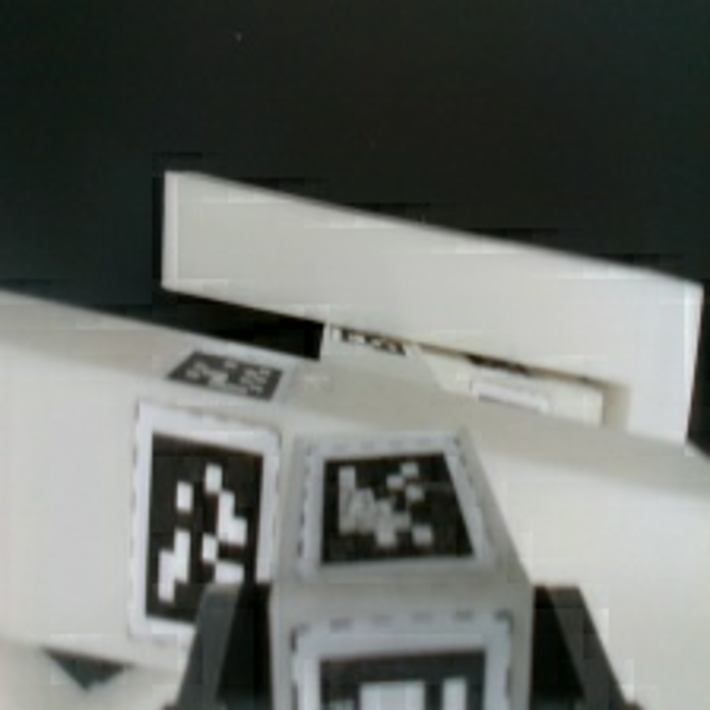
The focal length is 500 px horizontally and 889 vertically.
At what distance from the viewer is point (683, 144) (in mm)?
183

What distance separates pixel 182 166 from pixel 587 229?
0.491 ft

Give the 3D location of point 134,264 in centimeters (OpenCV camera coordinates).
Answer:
(-8.3, -1.8, 18.6)

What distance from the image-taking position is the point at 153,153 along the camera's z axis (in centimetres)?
18.2

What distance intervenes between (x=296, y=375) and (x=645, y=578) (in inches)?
2.87

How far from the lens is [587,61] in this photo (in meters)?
0.181

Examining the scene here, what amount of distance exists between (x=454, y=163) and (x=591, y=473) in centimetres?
10.2

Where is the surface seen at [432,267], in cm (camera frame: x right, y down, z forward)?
(2.3, -1.4, 15.7)

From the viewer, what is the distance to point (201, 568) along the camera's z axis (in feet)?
0.301

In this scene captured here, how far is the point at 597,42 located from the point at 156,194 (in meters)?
0.162

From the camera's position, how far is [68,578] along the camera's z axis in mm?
91

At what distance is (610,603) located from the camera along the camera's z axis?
98 mm

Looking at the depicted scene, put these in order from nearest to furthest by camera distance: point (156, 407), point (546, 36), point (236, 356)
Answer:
point (156, 407) < point (236, 356) < point (546, 36)

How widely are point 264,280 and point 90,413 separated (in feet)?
0.240

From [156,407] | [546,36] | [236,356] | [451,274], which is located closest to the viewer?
[156,407]

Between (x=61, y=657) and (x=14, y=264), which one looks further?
(x=14, y=264)

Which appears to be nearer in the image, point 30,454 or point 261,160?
point 30,454

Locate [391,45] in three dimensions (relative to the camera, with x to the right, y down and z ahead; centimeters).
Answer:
(1.1, -6.1, 18.0)

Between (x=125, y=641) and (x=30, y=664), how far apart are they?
0.034m

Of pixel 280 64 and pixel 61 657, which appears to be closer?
pixel 61 657

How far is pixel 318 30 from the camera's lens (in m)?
0.179

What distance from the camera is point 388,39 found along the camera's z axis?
0.179m

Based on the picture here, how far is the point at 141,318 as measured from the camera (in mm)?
187
